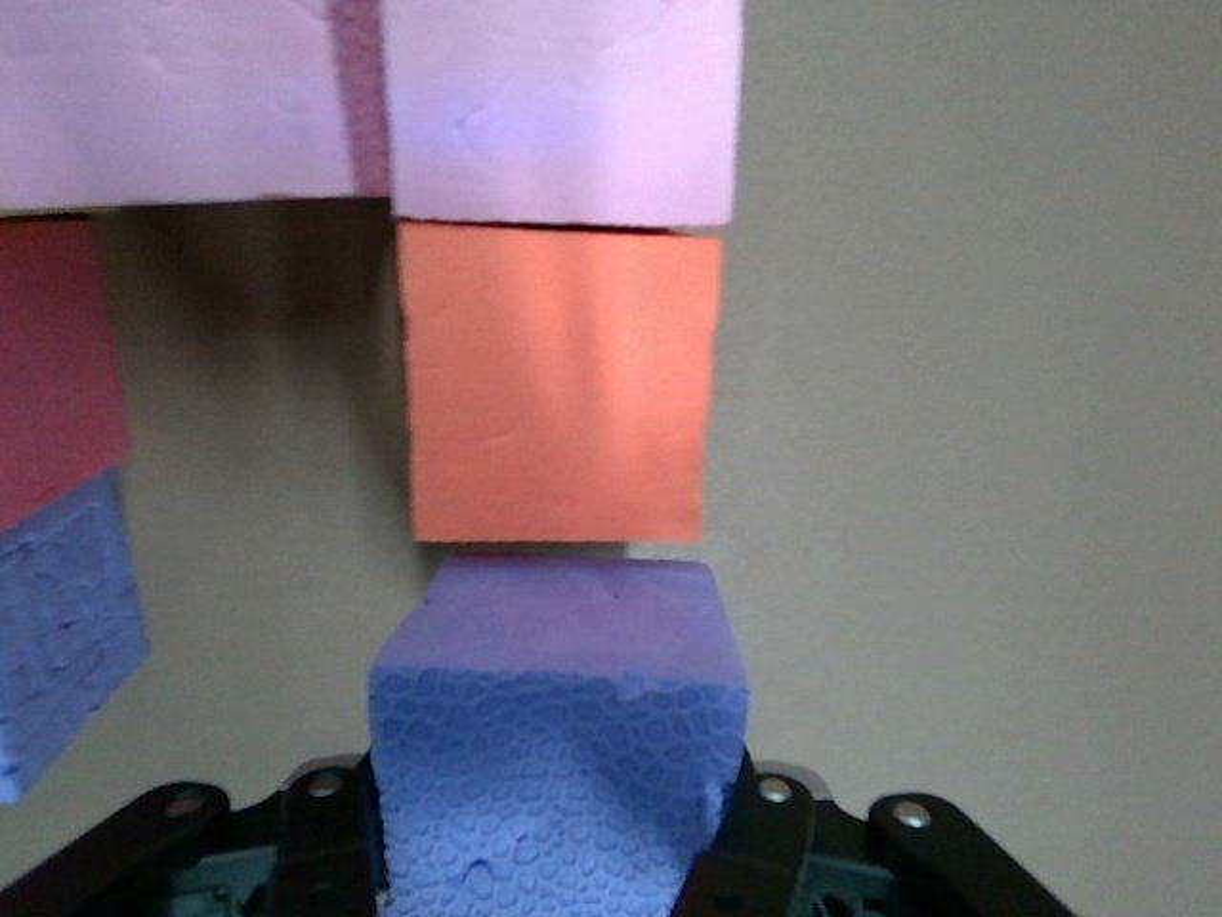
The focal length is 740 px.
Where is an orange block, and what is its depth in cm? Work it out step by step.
Location: (558, 384)
Edges: (559, 230), (559, 541)
Apparent span = 541 - 230 = 311 px
Physical span ≈ 6.1 cm
Depth = focal length · physical span / apparent span = 740 · 6.1 / 311 = 14.5 cm
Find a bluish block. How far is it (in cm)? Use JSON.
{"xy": [58, 639], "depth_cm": 17.6}
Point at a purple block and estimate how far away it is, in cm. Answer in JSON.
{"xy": [554, 736], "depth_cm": 11.3}
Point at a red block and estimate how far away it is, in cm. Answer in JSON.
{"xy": [50, 363], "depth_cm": 16.2}
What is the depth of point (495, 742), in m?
0.113
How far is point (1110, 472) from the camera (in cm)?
22.7
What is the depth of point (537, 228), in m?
0.134
